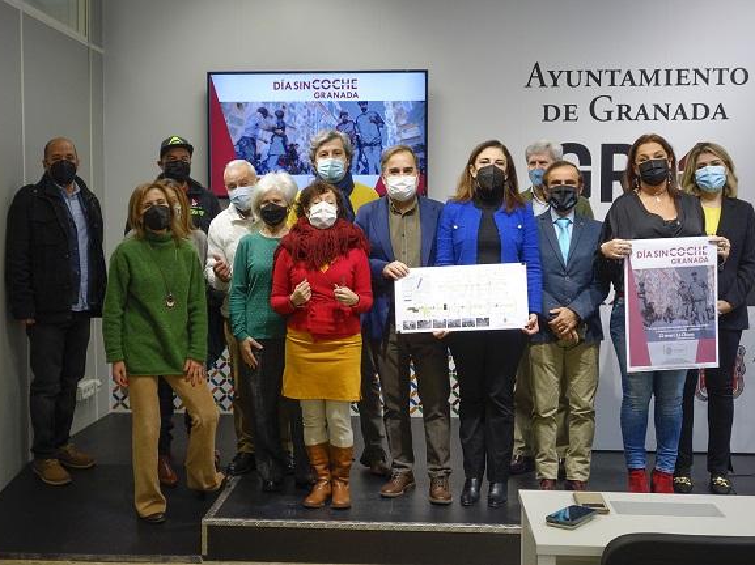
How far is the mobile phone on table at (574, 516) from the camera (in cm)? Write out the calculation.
Endpoints: (550, 525), (592, 508)
True size ≈ 10.7 cm
Size in the image = √((592 - 550)² + (525 - 508)²) = 45 px
Focal length ≈ 860 px
Distance from the camera = focal length · true size / size in the image = 860 · 10.7 / 45 = 204.5 cm
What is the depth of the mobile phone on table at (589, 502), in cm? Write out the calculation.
Endpoints: (572, 493), (609, 508)
True size ≈ 10.1 cm
Size in the image = √((609 - 572)² + (508 - 493)²) = 40 px
Distance from the camera = focal length · true size / size in the image = 860 · 10.1 / 40 = 217.2 cm
